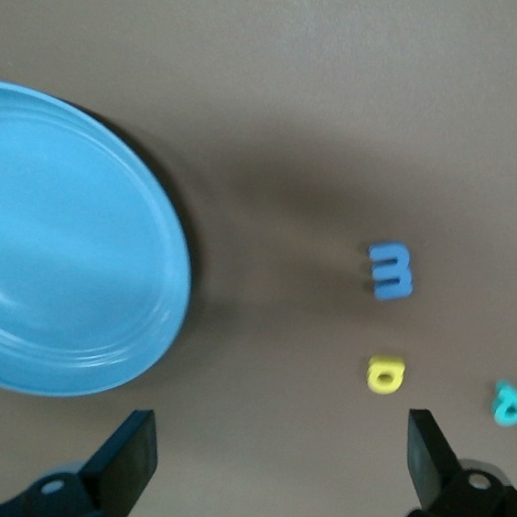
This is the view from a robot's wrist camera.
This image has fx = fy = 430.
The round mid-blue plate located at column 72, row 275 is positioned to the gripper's left.
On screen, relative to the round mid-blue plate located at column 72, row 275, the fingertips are lower.
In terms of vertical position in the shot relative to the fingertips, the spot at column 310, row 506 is further down.
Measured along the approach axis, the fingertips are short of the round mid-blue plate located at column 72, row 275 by 11 centimeters.
